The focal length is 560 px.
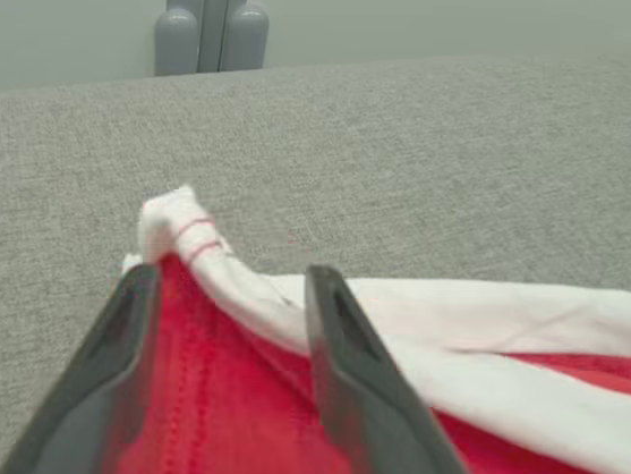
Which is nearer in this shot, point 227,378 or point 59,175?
point 227,378

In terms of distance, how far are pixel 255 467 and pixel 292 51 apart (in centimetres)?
51.0

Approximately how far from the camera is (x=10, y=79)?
459mm

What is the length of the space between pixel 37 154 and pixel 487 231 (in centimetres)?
14.4

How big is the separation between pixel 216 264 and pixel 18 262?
0.185 feet

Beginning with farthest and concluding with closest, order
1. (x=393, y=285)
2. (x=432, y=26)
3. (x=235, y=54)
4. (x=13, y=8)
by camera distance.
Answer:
(x=432, y=26)
(x=235, y=54)
(x=13, y=8)
(x=393, y=285)

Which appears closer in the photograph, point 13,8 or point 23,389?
point 23,389

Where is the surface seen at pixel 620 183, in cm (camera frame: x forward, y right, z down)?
(22.0, 10.7, -1.9)

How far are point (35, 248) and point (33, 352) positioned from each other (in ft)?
0.107

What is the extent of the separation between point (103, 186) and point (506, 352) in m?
0.120

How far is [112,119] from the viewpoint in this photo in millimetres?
188

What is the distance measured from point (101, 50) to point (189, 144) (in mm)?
356

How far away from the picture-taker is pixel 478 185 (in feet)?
0.658

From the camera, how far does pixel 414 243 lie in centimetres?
17.4

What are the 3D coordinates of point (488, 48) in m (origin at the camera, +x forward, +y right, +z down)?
(0.673, 0.191, -0.213)

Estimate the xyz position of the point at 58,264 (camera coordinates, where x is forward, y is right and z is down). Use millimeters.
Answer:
(138, -68, 7)

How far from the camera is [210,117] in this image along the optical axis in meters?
0.200

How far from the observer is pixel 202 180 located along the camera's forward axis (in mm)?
173

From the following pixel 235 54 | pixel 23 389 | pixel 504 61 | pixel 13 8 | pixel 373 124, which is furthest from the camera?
pixel 235 54

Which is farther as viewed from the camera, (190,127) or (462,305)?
(190,127)

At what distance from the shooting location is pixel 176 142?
0.185m

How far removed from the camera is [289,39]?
55.6 centimetres

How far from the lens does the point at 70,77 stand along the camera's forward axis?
1.581 ft
